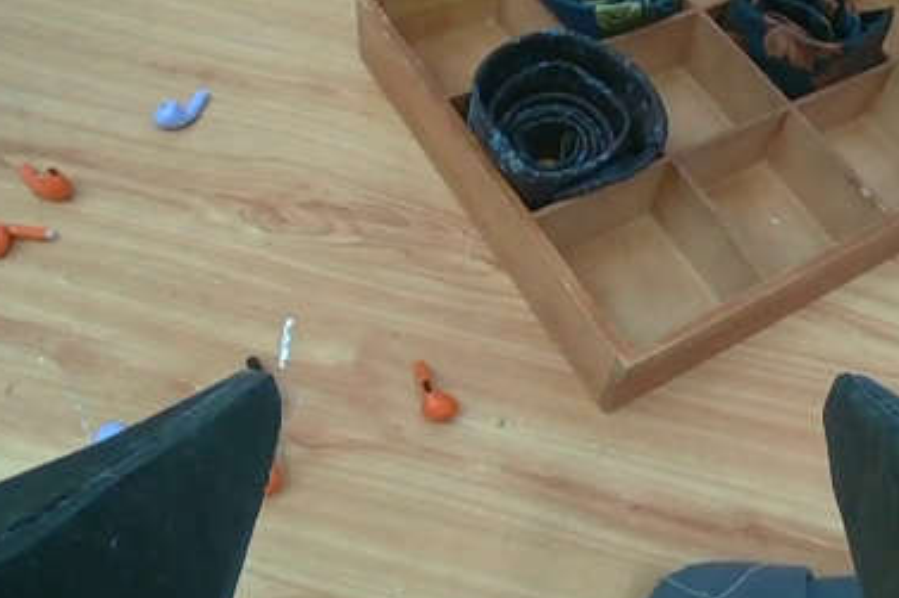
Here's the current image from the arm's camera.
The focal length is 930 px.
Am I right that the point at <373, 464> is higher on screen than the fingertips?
no
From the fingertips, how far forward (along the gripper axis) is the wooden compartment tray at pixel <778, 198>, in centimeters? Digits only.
29.3
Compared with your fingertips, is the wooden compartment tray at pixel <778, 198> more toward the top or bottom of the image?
top
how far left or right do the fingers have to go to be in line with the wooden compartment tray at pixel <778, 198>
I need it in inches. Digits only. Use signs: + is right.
4.5
